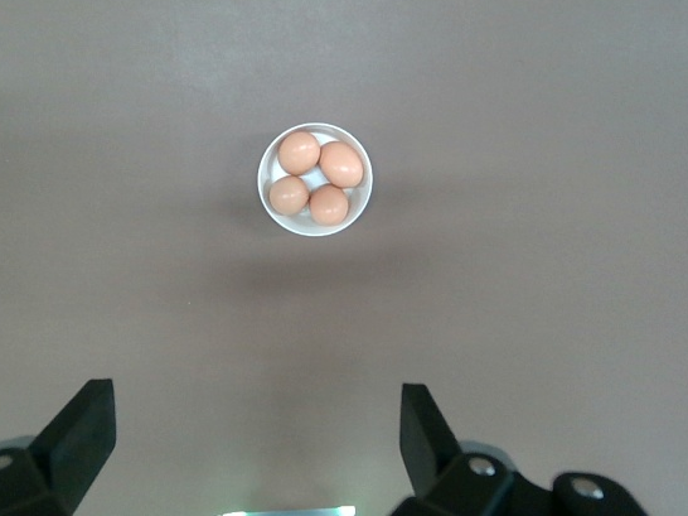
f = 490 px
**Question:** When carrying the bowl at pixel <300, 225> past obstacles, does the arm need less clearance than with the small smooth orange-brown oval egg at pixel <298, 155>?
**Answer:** No

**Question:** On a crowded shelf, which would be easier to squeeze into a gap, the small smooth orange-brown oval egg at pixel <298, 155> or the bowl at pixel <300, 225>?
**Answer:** The small smooth orange-brown oval egg

